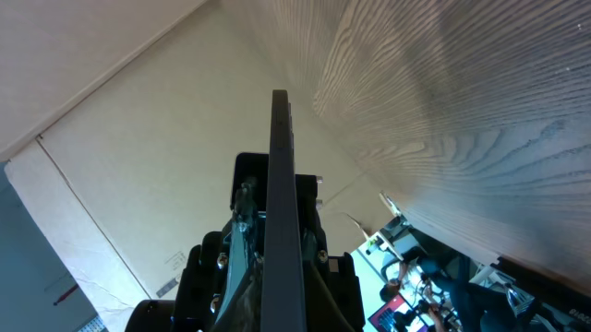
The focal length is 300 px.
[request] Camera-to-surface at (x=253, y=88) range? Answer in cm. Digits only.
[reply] 83.5
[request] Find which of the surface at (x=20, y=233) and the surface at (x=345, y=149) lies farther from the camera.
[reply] surface at (x=20, y=233)
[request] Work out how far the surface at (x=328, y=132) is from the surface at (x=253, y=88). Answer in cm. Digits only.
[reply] 24.3
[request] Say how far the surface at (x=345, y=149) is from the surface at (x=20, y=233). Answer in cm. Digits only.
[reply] 352.5
